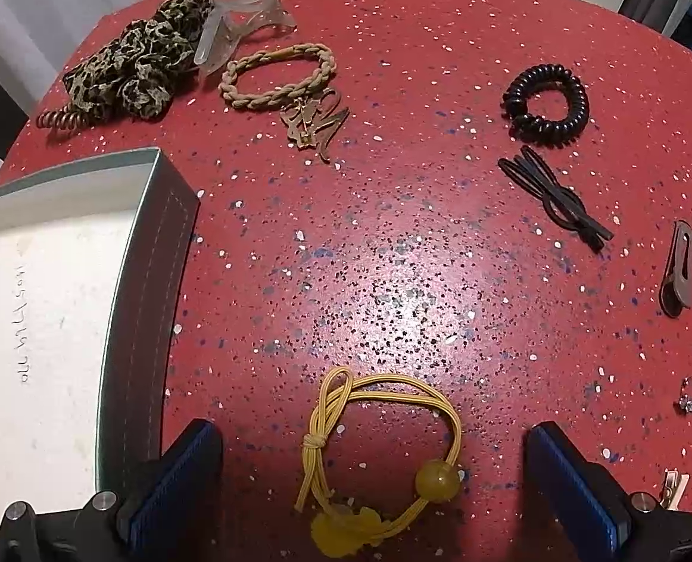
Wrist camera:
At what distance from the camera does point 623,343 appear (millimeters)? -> 109 millimeters.
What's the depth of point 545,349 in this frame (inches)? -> 4.4 inches.
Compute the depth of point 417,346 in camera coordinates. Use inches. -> 4.5 inches.
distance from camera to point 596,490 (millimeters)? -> 61 millimeters.
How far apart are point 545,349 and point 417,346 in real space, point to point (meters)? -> 0.046 meters.
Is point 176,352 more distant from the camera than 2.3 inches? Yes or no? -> Yes.
